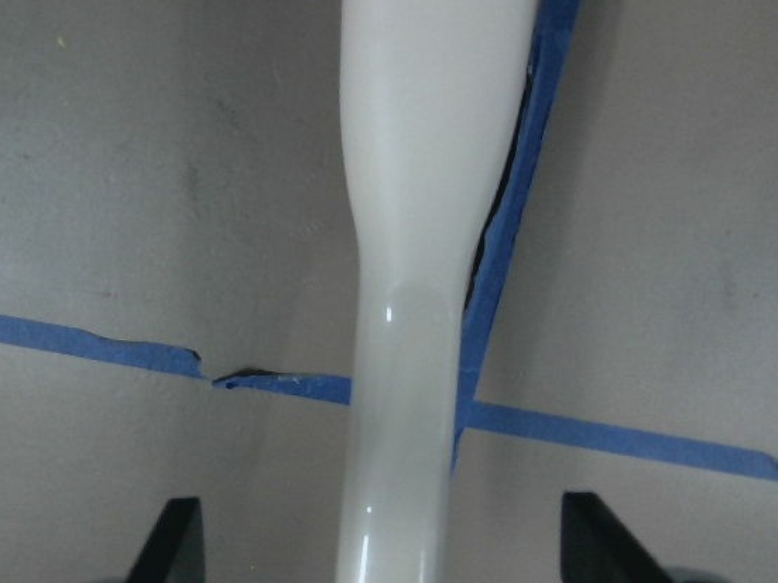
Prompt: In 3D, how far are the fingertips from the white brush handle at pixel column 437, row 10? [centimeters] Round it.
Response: Roughly 12 cm.

